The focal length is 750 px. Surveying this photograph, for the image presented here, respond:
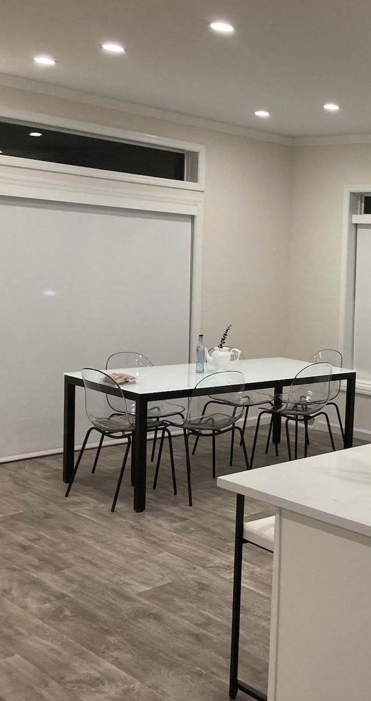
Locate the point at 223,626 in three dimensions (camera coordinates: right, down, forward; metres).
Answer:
(0.16, 1.17, 3.19)

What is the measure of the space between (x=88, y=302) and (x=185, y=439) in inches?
69.5

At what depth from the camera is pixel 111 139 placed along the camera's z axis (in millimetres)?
6121

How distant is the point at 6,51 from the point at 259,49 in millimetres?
1572

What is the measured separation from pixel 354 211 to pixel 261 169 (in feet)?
3.23

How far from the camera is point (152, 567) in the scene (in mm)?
3805

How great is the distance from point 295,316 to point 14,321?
3147 millimetres

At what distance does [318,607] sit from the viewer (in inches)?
86.6

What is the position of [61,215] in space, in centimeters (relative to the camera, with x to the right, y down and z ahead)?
(-97, -106, 587)

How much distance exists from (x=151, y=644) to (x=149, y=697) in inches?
15.1

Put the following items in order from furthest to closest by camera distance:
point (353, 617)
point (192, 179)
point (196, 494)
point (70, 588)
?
point (192, 179), point (196, 494), point (70, 588), point (353, 617)

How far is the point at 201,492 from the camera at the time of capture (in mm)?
5119

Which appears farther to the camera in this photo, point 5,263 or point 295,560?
point 5,263

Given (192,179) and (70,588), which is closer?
(70,588)

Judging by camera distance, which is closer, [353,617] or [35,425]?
[353,617]

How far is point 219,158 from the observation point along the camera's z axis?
6898 millimetres

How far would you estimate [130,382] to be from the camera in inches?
193

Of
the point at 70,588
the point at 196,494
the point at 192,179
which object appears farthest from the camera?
the point at 192,179

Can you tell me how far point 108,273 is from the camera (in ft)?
20.4

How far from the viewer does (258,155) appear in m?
7.25

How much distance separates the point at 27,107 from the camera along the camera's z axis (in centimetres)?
552

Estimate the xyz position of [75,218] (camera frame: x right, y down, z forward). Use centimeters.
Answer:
(-87, -105, 596)

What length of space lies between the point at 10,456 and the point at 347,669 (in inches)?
159
